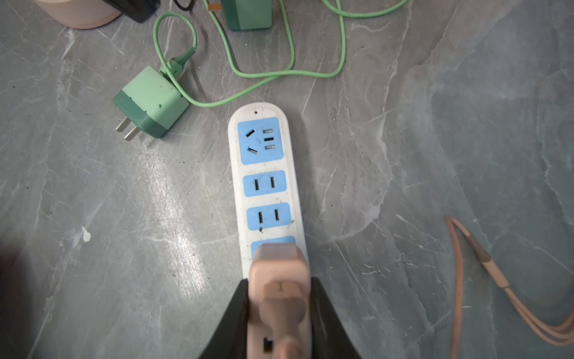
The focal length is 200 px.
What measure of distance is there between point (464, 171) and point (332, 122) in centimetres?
13.2

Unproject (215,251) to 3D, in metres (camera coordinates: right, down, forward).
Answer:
(-0.058, 0.064, 0.182)

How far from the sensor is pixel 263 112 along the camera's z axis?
0.167 m

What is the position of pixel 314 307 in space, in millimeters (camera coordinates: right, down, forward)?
(13, 45, 74)

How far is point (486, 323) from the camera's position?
0.570 ft

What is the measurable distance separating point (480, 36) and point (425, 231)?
0.197 metres

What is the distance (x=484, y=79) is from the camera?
0.202 meters

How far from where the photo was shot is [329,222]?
0.185 metres

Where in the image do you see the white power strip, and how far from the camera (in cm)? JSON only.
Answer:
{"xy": [267, 186], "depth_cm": 16.0}

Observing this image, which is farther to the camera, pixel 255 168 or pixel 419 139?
pixel 419 139

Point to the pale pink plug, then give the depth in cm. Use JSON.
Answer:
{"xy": [279, 267], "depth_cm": 8.2}

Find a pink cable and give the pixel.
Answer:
(459, 264)

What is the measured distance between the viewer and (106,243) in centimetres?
18.3

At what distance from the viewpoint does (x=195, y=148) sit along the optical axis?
0.194 meters

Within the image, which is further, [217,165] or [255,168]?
[217,165]

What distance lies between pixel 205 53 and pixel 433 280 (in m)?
0.295

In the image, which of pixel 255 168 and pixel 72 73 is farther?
pixel 72 73

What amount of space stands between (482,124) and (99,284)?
0.383 m

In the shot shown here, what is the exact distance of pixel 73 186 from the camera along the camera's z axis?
189 millimetres

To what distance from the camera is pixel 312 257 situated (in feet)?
0.594
